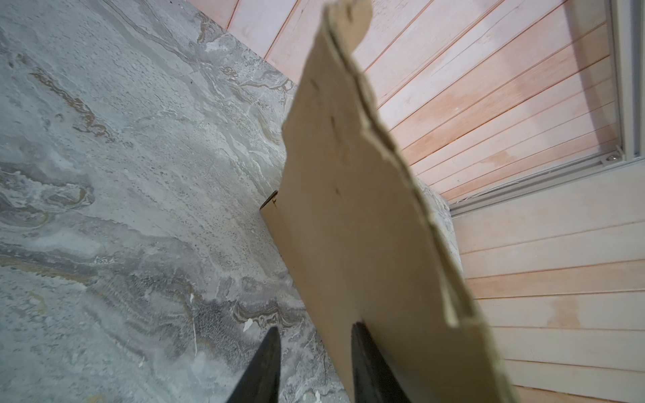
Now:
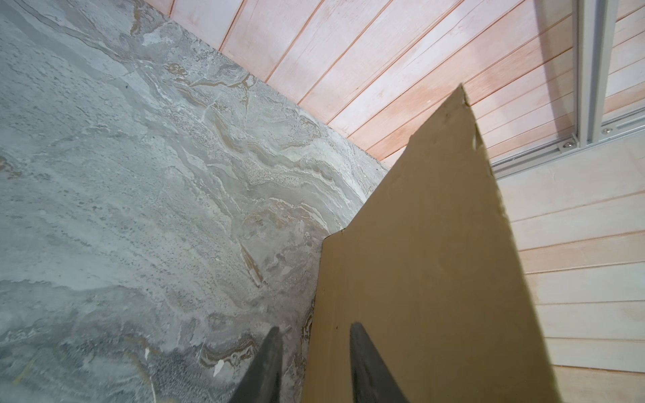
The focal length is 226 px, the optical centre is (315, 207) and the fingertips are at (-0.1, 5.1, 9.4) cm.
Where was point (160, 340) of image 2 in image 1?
[202, 289]
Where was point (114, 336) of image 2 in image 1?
[168, 277]
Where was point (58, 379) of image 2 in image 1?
[126, 301]
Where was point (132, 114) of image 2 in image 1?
[194, 104]
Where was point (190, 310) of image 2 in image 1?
[228, 270]
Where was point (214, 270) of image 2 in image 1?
[249, 240]
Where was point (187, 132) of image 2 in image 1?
[235, 122]
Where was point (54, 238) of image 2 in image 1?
[132, 192]
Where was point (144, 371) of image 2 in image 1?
[188, 312]
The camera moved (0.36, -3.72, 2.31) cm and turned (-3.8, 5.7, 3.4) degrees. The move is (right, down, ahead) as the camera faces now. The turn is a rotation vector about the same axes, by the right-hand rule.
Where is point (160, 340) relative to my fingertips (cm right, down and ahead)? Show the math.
Same point in image 1: (202, 289)
Lens distortion: small
With the camera's turn undone = (202, 289) rotated by (3.8, -5.7, -3.4) degrees = (180, 284)
Disparity in y = 284 - 340 = -56 px
Pixels from centre = 284 - 207 = 77 px
Depth = (focal length × move down - pixels from centre × move ahead) / disparity = (226 × (-3.72) - 77 × 2.31) / (-56) = (-840.72 - 177.87) / (-56) = -1018.59 / (-56) = 18.2 cm
Right of the camera ≈ -12.5 cm
Down from the camera ≈ 9.9 cm
From the fingertips = (right, down, depth) - fingertips = (-12.5, 9.9, 18.2) - (-0.1, 5.1, 9.4) = (-12.4, 4.8, 8.8) cm
If I closed now, would that point be between the fingertips? no
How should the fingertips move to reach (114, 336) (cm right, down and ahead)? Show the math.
Same point in image 1: (168, 277)
Lens distortion: small
With the camera's turn undone = (168, 277) rotated by (3.8, -5.7, -3.4) degrees = (142, 275)
Disparity in y = 275 - 336 = -61 px
Pixels from centre = 275 - 207 = 68 px
Depth = (focal length × move down - pixels from centre × move ahead) / disparity = (226 × (-3.72) - 68 × 2.31) / (-61) = (-840.72 - 157.08) / (-61) = -997.8 / (-61) = 16.4 cm
Right of the camera ≈ -14.7 cm
Down from the camera ≈ 8.7 cm
From the fingertips = (right, down, depth) - fingertips = (-14.7, 8.7, 16.4) - (-0.1, 5.1, 9.4) = (-14.6, 3.6, 7.0) cm
If I closed now, would that point be between the fingertips? no
